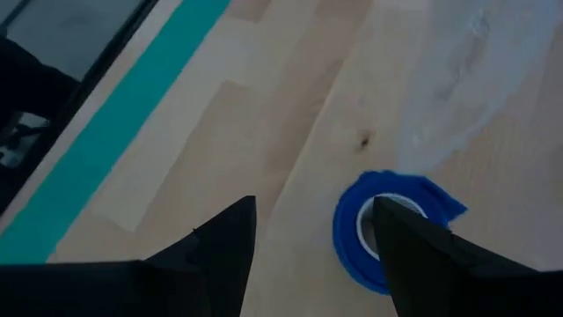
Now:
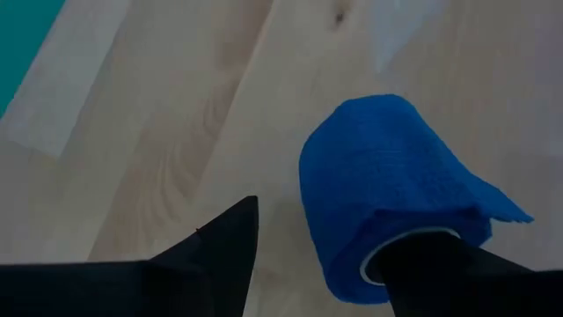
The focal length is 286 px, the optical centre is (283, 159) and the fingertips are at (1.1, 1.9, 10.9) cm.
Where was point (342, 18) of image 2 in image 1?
[366, 142]
